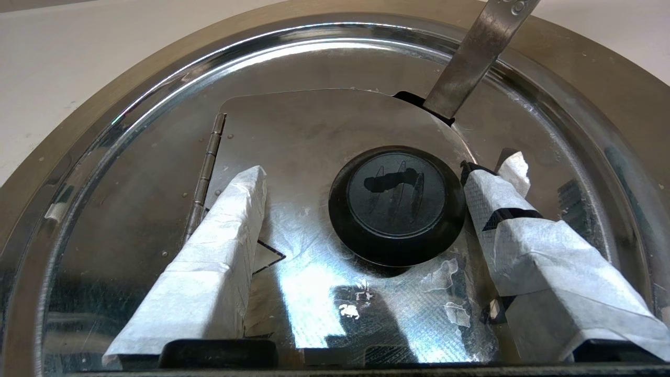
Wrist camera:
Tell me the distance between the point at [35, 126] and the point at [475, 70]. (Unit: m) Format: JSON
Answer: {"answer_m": 0.230}
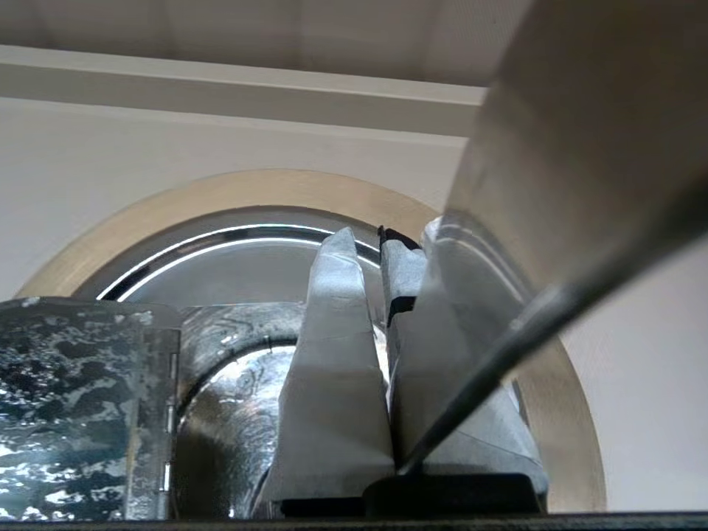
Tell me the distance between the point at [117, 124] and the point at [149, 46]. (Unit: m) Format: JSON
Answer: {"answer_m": 0.051}
